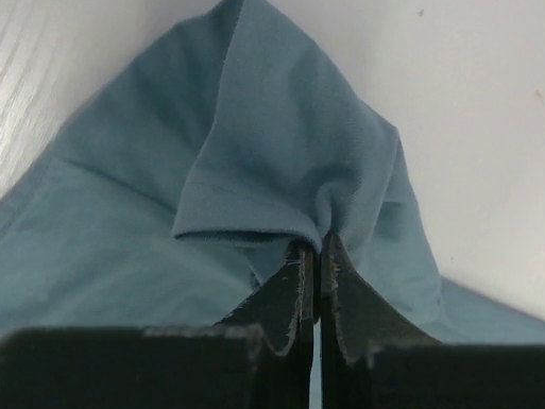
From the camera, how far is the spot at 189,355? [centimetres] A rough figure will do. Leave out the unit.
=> 3
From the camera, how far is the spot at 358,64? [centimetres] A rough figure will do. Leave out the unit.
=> 21
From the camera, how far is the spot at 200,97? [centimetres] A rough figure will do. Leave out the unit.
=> 19
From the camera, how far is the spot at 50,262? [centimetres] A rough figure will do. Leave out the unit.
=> 19
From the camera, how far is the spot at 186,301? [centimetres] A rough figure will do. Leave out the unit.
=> 22
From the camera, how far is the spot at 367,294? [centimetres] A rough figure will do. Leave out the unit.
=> 9
